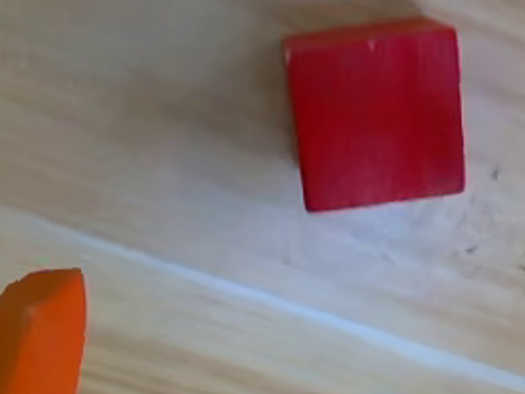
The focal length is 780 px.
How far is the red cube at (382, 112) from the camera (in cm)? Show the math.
Actual size ≈ 3.9 cm
Edges: (295, 125), (460, 102)
Size in pixels = sqrt((460 - 295)^2 + (125 - 102)^2) = 167 px
Distance = focal length * actual size / size in pixels = 780 * 3.9 / 167 = 18.2 cm
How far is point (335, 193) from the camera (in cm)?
18.9
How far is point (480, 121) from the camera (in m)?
0.226
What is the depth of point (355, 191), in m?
0.189
